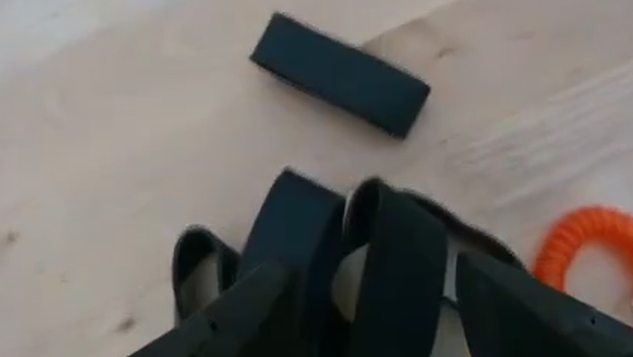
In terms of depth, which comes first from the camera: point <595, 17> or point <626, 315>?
Point <626, 315>

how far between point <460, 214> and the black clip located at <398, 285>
0.044 m

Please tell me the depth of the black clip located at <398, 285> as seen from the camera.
0.123 m

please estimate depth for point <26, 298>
0.160 m

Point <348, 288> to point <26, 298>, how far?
0.104 m

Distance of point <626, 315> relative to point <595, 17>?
0.101 m

